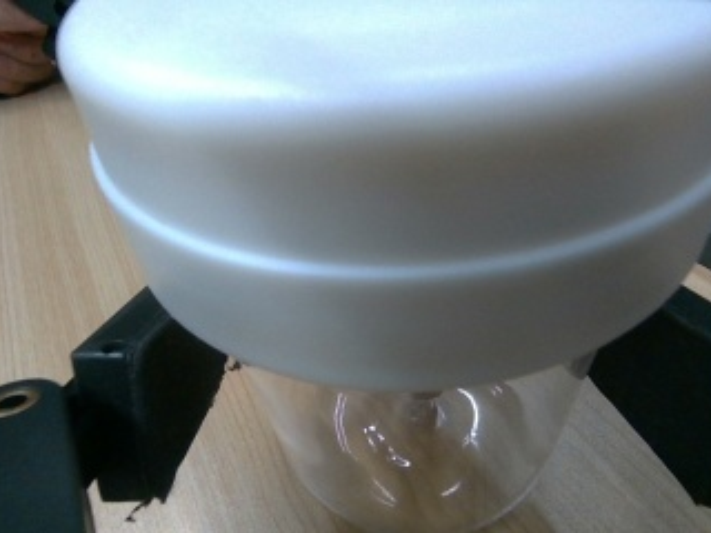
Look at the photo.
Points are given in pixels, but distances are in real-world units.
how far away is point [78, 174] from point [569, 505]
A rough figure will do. 26 centimetres
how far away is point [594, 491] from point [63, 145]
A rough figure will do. 31 centimetres
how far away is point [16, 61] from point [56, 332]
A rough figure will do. 25 centimetres
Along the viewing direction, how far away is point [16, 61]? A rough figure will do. 32 centimetres
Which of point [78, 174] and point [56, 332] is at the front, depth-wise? point [56, 332]
